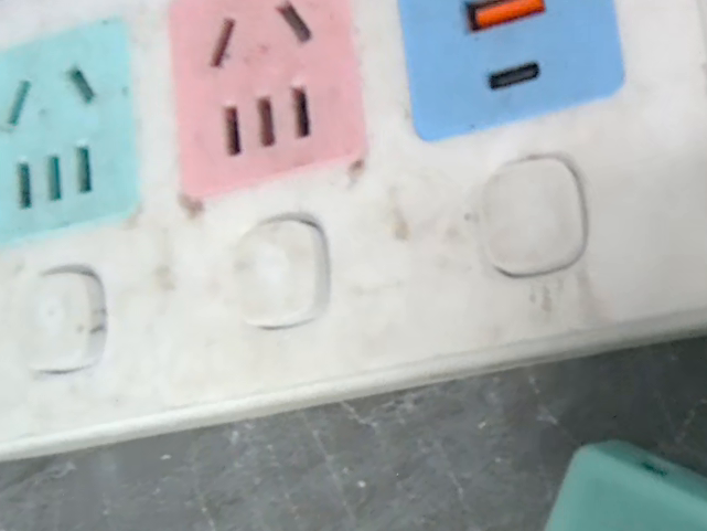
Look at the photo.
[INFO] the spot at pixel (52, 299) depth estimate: 151 mm
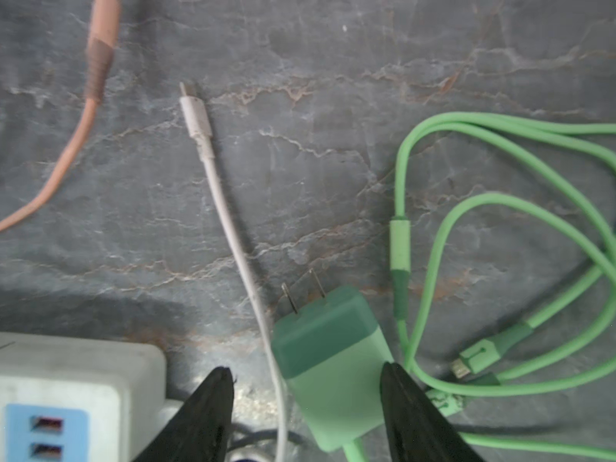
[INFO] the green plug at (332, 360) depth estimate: 99 mm
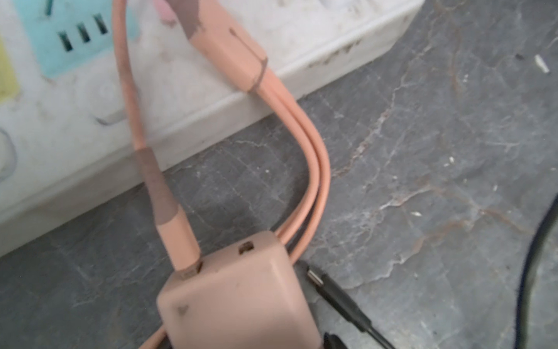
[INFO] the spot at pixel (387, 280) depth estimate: 107 mm
